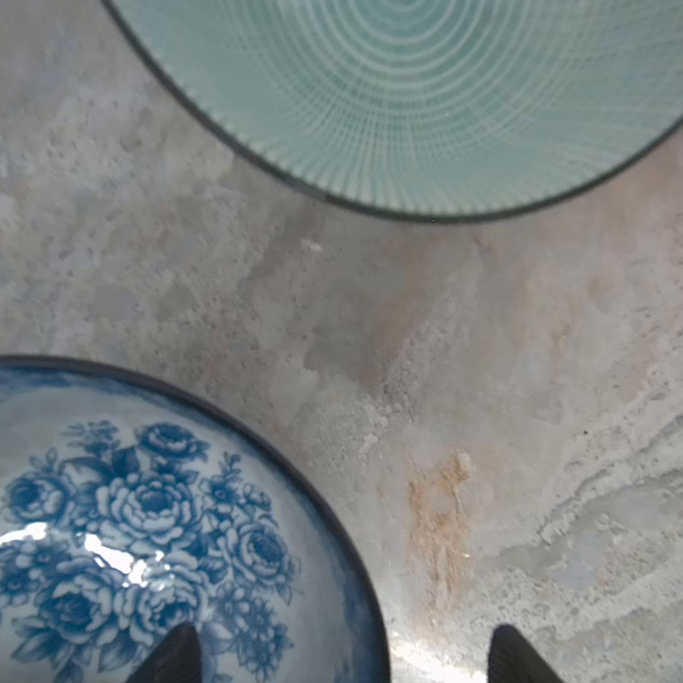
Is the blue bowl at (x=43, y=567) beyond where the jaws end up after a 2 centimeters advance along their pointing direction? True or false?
true
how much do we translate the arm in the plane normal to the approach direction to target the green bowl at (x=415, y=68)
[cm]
right: 1.7 and up: 10.1
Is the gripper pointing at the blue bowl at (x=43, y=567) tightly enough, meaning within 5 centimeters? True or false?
false
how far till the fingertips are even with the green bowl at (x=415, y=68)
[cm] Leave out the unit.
6.9
